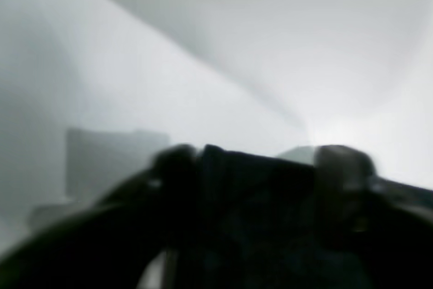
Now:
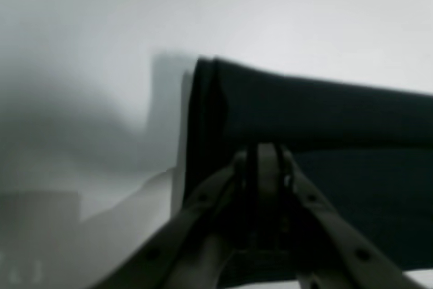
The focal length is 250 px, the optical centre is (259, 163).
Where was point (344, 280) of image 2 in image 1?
on the gripper
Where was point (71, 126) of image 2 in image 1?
out of view
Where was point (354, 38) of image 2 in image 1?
out of view
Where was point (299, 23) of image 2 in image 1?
out of view
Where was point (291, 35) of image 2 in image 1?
out of view
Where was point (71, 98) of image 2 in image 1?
out of view
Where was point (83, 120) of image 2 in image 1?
out of view
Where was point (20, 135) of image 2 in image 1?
out of view
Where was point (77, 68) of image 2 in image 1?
out of view
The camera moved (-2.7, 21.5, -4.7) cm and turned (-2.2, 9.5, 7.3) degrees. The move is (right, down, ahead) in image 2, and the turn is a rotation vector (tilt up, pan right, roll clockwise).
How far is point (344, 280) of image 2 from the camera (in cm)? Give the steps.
Match in image 1: it moves with the camera, so can't triangulate
Estimated depth ≈ 5.9 cm
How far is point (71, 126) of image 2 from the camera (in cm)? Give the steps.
Match in image 1: out of view, so can't triangulate
Estimated depth ≈ 15.7 cm
